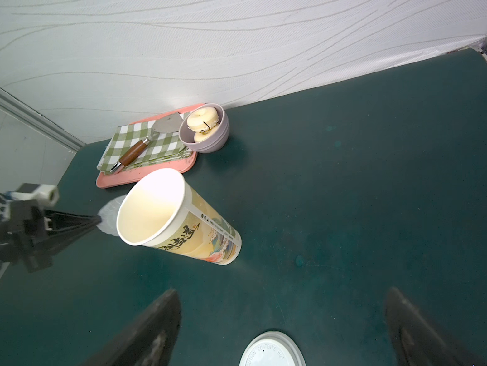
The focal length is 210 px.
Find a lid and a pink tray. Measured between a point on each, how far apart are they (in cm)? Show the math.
Lid: pixel (273, 355), depth ≈ 27.4 cm
Pink tray: pixel (130, 176), depth ≈ 56.0 cm
Difference in the image plane ≈ 44.8 cm
Depth difference = 56.0 - 27.4 = 28.6 cm
Straight-line distance = sqrt(difference in the image plane^2 + depth difference^2) = sqrt(44.8^2 + 28.6^2) = 53.2 cm
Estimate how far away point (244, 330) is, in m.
0.306
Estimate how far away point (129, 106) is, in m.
0.617
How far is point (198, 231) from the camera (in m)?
0.261
